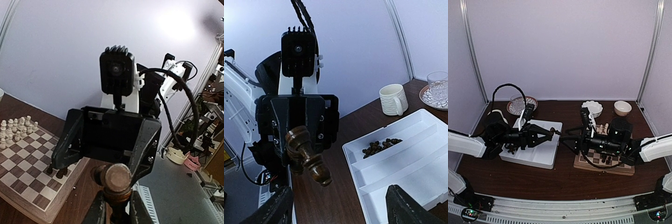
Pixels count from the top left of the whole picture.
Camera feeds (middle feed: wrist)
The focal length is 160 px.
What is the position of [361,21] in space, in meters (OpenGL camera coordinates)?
(0.116, 0.415, -0.642)

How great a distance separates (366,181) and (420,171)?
0.427ft

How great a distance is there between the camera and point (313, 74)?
0.188 metres

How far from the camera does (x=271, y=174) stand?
0.491 meters

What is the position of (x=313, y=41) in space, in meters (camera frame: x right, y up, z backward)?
(-0.023, 0.072, -0.149)

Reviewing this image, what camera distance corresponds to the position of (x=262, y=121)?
18.2 cm

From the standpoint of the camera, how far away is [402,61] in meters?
0.770

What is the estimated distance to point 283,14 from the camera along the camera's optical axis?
539mm

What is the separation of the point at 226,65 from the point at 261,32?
0.313m

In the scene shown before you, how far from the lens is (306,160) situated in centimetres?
9.6

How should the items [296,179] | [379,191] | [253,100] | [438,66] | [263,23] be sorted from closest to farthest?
[253,100]
[379,191]
[296,179]
[263,23]
[438,66]

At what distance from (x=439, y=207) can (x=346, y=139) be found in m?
0.372

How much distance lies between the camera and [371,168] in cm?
38.4

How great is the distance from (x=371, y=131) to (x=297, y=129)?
0.451 metres

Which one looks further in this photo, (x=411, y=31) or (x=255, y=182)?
(x=411, y=31)

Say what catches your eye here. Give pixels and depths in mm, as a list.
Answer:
- white tray (419, 186): 279 mm
- white mug (393, 99): 510 mm

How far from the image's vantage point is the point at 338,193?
356 mm

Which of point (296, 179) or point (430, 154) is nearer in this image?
point (430, 154)
